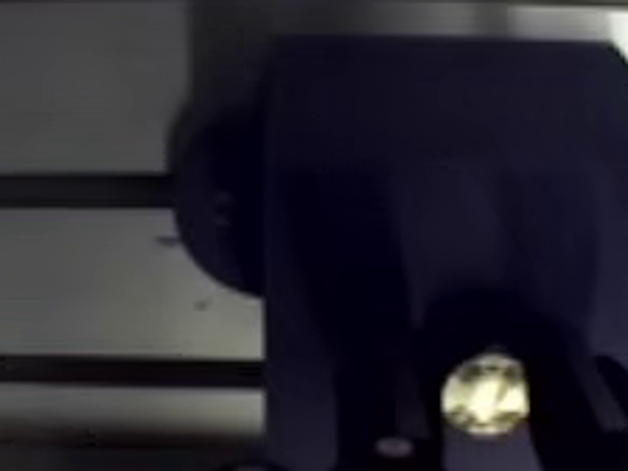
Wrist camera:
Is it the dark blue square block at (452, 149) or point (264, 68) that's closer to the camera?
Going with the dark blue square block at (452, 149).

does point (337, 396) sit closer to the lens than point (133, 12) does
yes

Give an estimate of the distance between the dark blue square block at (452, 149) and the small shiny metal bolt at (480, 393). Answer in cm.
4.0 cm or so.

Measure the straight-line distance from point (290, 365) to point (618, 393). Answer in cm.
About 5.5 cm apart.

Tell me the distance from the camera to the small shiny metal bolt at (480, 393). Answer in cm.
Its depth is about 17.5 cm.

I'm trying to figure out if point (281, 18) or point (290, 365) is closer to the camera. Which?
The closer one is point (290, 365).

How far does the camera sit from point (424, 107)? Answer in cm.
Point (424, 107) sits about 18.7 cm away.

